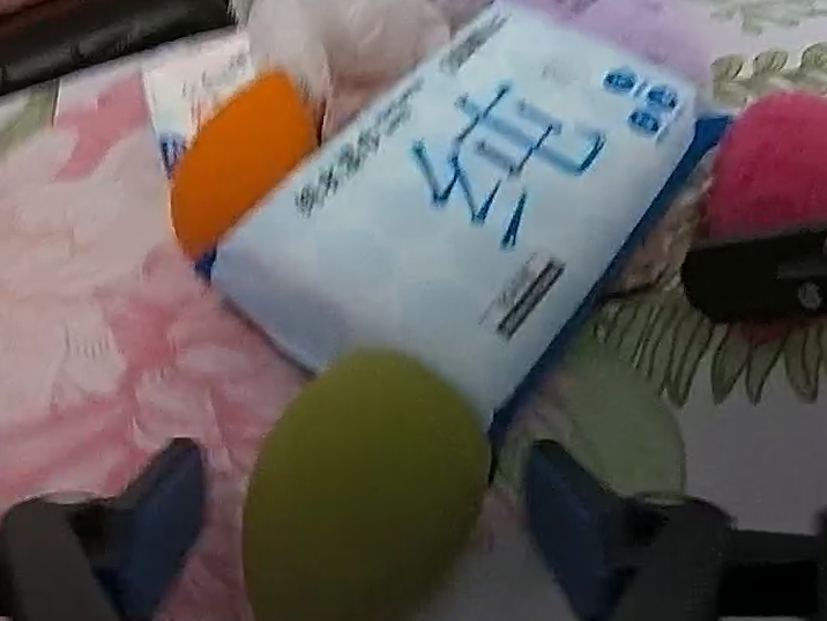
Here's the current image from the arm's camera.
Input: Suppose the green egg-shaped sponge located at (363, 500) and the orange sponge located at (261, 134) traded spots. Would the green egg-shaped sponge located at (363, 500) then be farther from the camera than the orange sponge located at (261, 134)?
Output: yes
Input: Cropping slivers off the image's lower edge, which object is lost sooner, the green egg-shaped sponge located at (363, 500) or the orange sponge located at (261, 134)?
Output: the green egg-shaped sponge
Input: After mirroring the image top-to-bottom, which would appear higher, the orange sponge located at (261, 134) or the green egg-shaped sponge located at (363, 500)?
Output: the green egg-shaped sponge
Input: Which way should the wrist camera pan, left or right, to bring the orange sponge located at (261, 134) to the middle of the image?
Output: left
